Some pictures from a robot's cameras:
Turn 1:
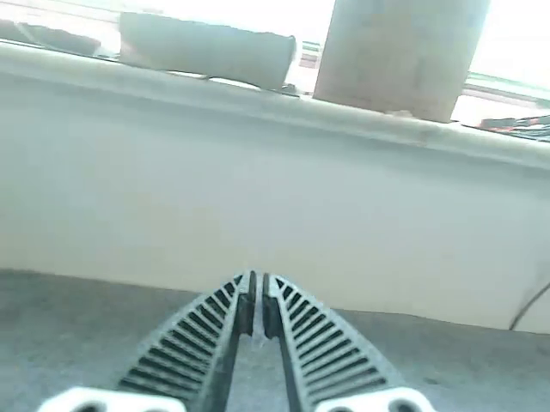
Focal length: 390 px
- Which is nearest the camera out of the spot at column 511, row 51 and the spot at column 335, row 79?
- The spot at column 335, row 79.
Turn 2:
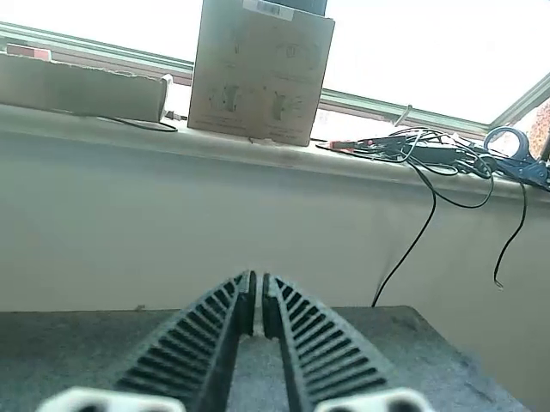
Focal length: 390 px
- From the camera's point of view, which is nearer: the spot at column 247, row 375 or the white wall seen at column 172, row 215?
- The spot at column 247, row 375.
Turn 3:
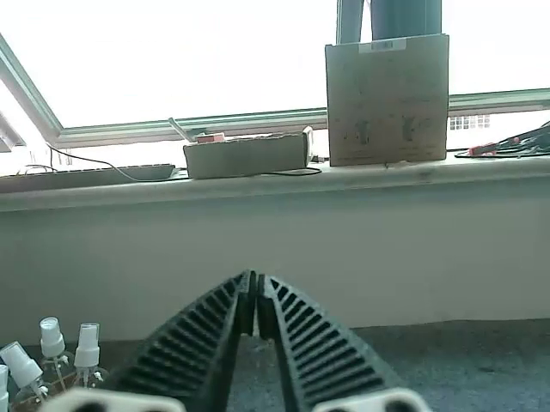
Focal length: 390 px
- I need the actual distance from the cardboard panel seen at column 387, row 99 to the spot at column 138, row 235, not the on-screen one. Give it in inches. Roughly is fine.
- Approximately 17 inches.
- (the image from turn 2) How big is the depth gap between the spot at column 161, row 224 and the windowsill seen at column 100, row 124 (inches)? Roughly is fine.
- Approximately 3 inches.
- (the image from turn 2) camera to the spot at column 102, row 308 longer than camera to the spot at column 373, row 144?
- No.
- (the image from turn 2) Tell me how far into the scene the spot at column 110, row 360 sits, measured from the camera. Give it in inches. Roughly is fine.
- Approximately 17 inches.
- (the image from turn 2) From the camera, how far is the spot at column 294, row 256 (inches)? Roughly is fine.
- Approximately 23 inches.
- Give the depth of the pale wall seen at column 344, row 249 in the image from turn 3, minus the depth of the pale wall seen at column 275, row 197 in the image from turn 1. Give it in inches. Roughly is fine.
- 5 inches.
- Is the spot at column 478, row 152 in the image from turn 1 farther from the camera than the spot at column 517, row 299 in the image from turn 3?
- No.
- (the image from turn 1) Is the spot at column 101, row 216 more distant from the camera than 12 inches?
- Yes.
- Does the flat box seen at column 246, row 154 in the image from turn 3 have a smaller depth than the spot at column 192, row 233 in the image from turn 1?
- No.
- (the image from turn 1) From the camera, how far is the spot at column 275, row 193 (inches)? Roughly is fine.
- Approximately 18 inches.
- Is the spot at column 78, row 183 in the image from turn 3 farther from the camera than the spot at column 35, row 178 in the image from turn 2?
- Yes.
